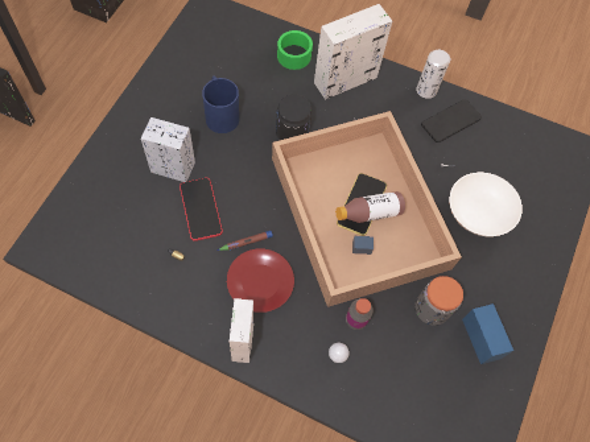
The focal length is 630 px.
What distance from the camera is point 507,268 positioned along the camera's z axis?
1.48m

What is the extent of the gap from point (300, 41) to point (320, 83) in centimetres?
15.6

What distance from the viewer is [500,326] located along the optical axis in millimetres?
1337

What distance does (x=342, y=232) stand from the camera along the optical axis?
4.882 ft

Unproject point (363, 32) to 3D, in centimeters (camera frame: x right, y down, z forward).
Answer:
(15.8, -43.7, 148.1)

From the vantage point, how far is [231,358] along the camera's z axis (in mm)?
1320

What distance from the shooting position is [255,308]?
1.38 meters

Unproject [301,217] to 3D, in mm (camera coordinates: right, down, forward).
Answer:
(14, -9, 1420)

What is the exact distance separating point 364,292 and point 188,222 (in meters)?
0.44

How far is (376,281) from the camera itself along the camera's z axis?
1.36 m

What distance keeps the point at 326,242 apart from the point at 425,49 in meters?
1.64

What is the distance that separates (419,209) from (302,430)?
0.96 metres

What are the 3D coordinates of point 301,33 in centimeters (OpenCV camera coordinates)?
(1.7, -49.6, 168.1)

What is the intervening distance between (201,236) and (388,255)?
1.423 ft

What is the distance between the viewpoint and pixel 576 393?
221.1 centimetres

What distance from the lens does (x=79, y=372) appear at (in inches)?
84.01

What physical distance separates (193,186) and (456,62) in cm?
170.3

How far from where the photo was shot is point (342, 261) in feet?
4.78
